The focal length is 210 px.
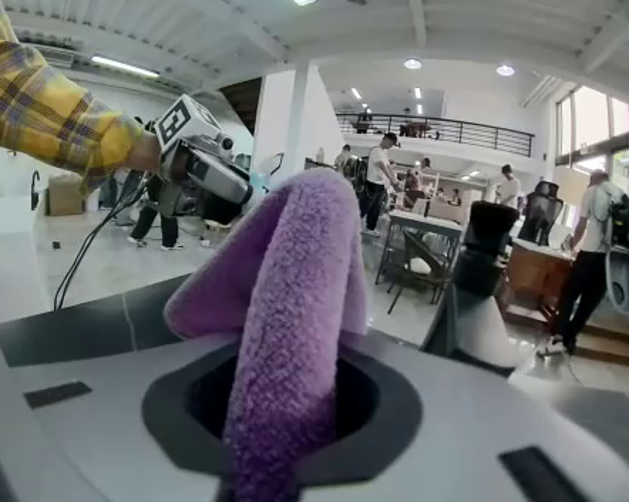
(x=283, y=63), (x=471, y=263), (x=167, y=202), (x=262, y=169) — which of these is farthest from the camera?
(x=262, y=169)

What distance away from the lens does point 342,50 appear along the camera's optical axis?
1.994m

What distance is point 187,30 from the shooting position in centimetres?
167.5

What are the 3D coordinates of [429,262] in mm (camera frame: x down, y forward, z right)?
(99, 1549, 854)

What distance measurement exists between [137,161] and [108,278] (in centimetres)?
195.1

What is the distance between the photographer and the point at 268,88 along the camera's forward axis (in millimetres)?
2882

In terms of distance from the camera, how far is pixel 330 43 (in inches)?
79.00

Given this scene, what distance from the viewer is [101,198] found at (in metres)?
2.920

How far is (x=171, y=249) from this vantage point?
7.169 ft

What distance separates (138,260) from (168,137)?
224.8 centimetres

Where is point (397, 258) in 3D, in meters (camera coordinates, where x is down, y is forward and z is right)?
(0.091, 2.369, 0.925)

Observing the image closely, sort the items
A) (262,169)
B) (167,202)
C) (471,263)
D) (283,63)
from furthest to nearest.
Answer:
(262,169) → (283,63) → (167,202) → (471,263)

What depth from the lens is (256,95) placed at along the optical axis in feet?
11.683

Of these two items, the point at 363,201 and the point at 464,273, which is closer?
the point at 464,273

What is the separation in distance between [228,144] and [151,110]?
5.343 metres

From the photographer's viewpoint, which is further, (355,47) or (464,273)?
(355,47)

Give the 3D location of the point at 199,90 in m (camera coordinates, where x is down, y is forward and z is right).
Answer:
(-3.253, 3.250, -2.290)

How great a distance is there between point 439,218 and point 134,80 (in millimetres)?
5971

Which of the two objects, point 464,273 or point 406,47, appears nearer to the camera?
point 464,273

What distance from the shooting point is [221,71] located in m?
2.880

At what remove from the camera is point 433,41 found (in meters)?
1.571

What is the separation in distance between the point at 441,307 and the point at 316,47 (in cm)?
329.8

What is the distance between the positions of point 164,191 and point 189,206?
0.132 feet
